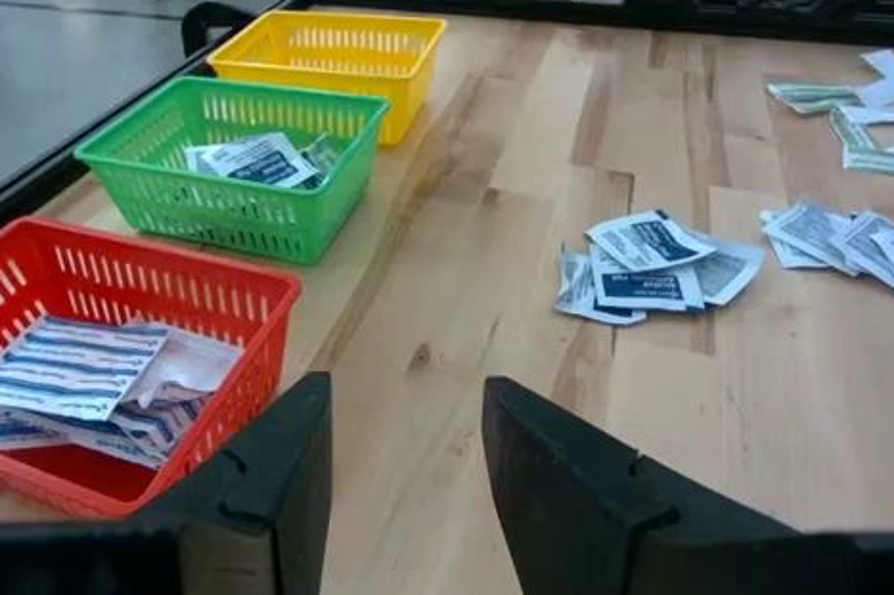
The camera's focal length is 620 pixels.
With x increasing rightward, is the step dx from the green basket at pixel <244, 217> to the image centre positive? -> yes
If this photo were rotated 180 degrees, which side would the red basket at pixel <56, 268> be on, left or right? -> right
